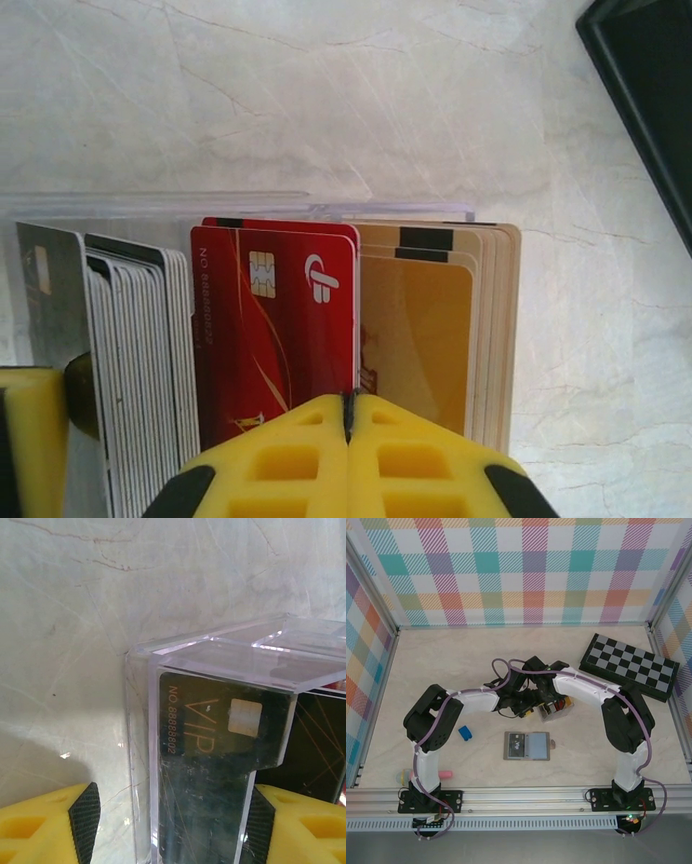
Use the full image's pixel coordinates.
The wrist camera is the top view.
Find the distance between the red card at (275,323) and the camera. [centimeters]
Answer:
10.7 centimeters.
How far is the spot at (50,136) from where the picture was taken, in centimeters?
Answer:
12.0 centimeters.
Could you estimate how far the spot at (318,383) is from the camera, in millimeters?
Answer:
98 millimeters.
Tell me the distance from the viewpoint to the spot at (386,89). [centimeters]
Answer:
15.8 centimeters.
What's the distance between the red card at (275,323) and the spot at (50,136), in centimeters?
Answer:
8.5 centimeters.
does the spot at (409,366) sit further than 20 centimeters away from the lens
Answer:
No.
